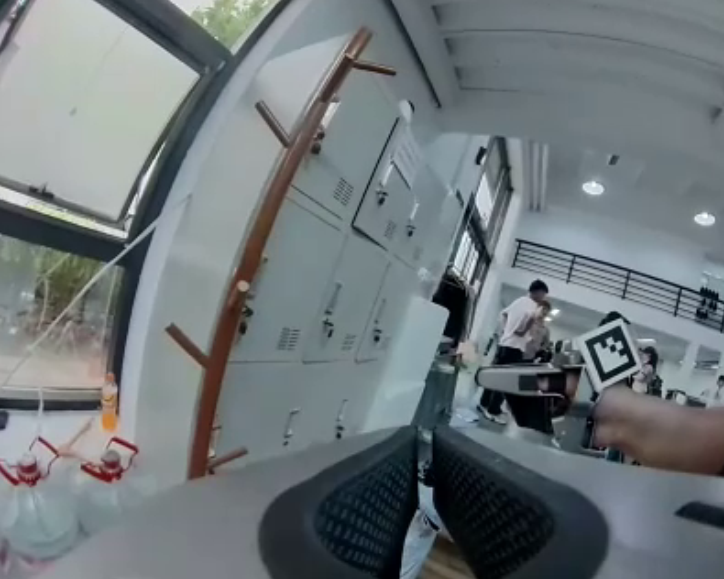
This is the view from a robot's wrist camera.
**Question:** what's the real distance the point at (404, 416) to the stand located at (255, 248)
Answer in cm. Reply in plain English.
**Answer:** From the point at (404, 416) to the stand located at (255, 248) it is 150.3 cm.

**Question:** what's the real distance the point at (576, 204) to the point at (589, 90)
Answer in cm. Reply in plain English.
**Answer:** From the point at (576, 204) to the point at (589, 90) it is 469.7 cm.

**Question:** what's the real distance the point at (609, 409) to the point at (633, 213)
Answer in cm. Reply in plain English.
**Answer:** From the point at (609, 409) to the point at (633, 213) it is 654.5 cm.

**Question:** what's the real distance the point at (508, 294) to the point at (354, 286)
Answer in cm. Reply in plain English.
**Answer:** From the point at (508, 294) to the point at (354, 286) it is 504.8 cm.

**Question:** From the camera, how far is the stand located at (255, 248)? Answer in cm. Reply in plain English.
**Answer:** The distance from the camera to the stand located at (255, 248) is 47.2 cm.

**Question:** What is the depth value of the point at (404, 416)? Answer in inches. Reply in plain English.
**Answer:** Seen from the camera, the point at (404, 416) lies at a depth of 63.9 in.

